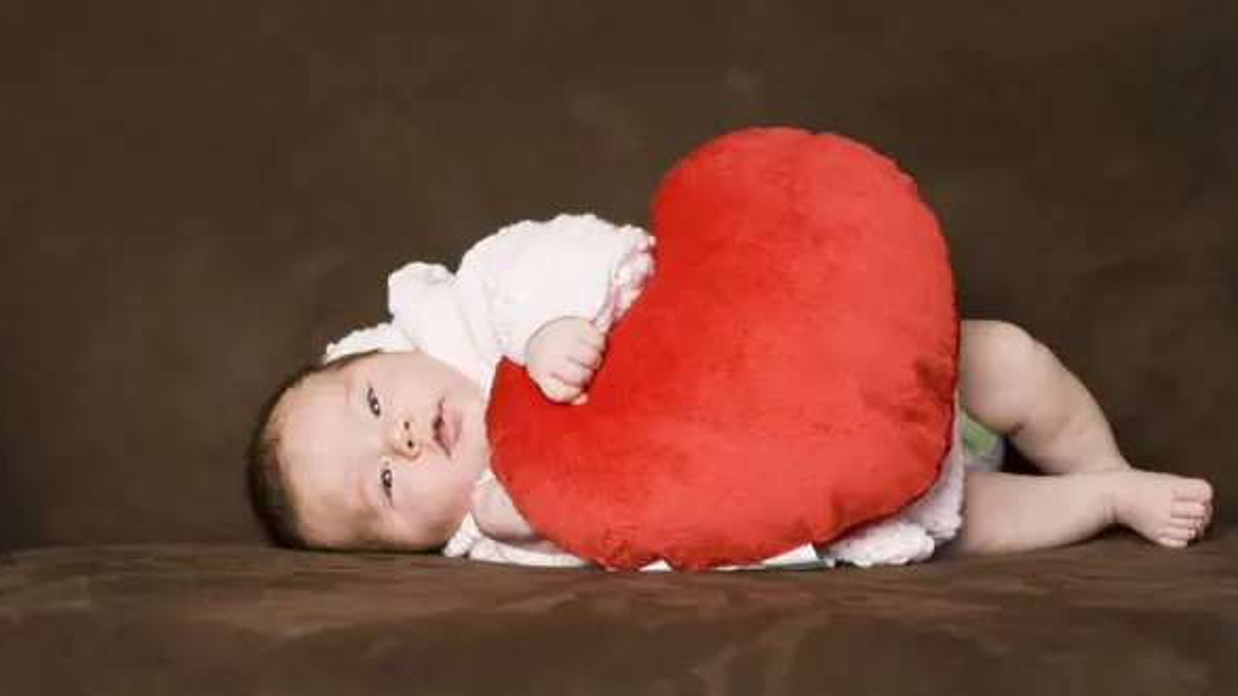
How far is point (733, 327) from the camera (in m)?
1.657
